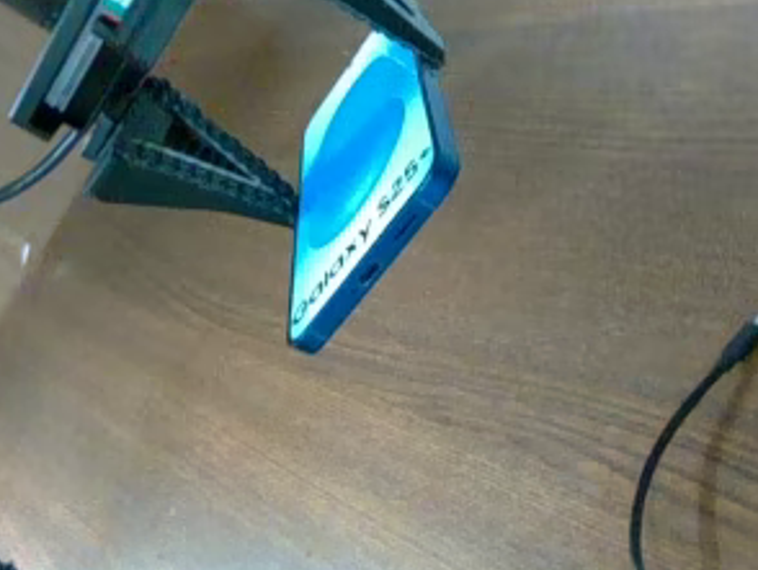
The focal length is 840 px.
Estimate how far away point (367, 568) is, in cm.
43.3
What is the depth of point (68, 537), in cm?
61.9
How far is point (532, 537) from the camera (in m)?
0.384
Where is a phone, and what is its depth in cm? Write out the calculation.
Location: (377, 145)
Endpoints: (291, 281), (436, 74)
Apparent size = √((436 - 291)² + (281 - 74)²) = 253 px
Physical size ≈ 7.8 cm
Depth = focal length × physical size / apparent size = 840 × 7.8 / 253 = 25.9 cm
